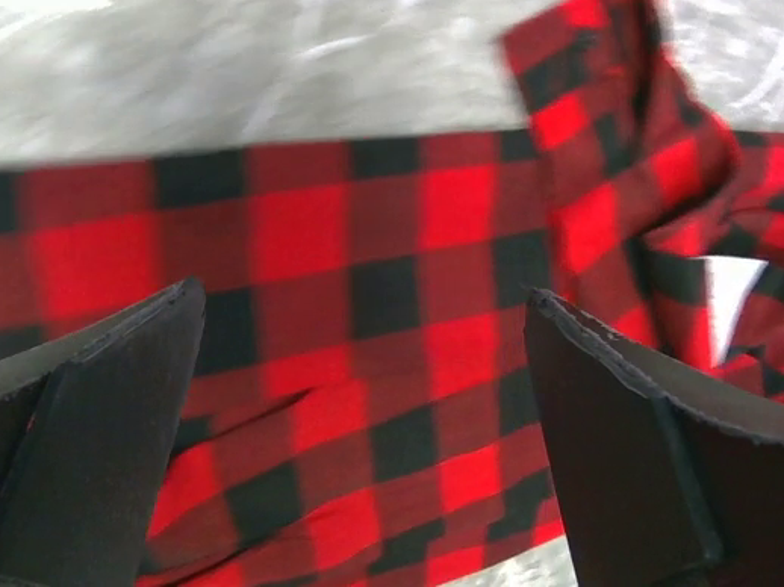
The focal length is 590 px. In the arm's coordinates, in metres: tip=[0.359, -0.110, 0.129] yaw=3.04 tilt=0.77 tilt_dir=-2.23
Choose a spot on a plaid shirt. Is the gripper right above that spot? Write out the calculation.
Plaid shirt: pixel (359, 447)
Going straight down, the gripper lands at: (253, 210)
Offset right in the image ≈ 0.047 m
Offset up in the image ≈ -0.127 m
Image right, in the arm's axes = (cos(yaw), sin(yaw)) = (cos(3.04), sin(3.04)) = (-0.995, 0.101)
Image up, in the arm's axes = (-sin(yaw), cos(yaw)) = (-0.101, -0.995)
Move = offset right * image right + offset up * image up = 0.047 * (-0.995, 0.101) + (-0.127) * (-0.101, -0.995) = (-0.034, 0.131) m
Goal = tip + move = (0.359, -0.110) + (-0.034, 0.131) = (0.325, 0.021) m
Length of the move = sqrt((-0.034)^2 + 0.131^2) = 0.135 m
Lined up (within 0.02 m)? 0.135 >= 0.02, so no
